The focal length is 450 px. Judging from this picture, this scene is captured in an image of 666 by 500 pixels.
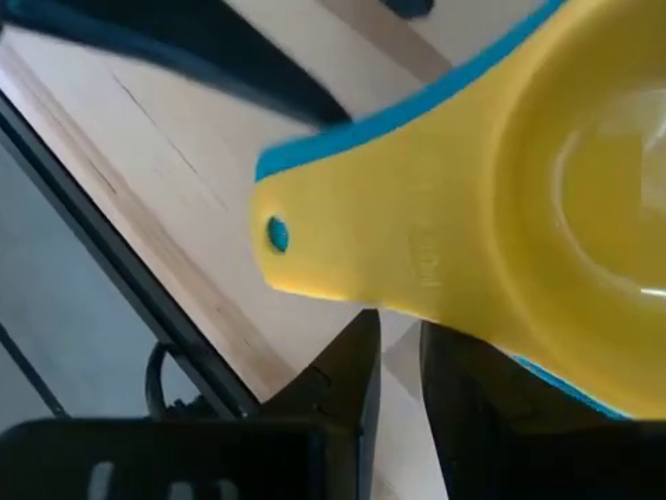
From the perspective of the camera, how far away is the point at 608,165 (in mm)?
115

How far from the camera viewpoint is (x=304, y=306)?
0.543 ft

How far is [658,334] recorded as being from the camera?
4.29 inches

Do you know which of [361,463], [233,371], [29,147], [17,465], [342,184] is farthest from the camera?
[29,147]

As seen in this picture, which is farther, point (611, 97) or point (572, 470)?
point (611, 97)

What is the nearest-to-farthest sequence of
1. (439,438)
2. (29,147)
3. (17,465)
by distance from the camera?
(17,465)
(439,438)
(29,147)

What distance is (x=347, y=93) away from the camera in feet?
0.481

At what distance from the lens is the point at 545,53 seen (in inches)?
3.25

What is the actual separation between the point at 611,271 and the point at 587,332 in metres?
0.023

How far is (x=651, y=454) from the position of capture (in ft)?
0.109

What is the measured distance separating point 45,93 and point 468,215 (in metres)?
0.210

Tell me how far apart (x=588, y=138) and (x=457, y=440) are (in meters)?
0.085

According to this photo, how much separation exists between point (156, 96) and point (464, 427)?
169mm

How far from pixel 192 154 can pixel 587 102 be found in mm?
138

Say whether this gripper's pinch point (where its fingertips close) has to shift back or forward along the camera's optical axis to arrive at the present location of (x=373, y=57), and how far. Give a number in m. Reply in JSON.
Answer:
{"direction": "forward", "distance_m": 0.033}

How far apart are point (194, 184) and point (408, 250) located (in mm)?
109

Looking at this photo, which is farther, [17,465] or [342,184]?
[342,184]

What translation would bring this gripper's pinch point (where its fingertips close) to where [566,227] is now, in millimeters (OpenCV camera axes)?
(48, -25, 12)

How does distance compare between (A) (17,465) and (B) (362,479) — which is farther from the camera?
(B) (362,479)

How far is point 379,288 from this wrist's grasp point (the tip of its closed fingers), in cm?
1.1

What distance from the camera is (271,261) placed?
0.128 m

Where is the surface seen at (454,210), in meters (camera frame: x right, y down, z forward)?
(0.026, -0.008, 0.094)

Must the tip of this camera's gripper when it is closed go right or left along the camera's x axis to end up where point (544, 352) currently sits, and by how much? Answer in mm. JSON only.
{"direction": "right", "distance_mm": 29}

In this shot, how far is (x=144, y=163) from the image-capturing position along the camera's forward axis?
0.191m

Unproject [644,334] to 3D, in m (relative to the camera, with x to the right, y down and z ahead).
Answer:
(0.079, 0.021, 0.109)

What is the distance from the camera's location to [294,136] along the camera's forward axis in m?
0.157

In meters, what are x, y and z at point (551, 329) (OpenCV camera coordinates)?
(0.049, 0.018, 0.098)
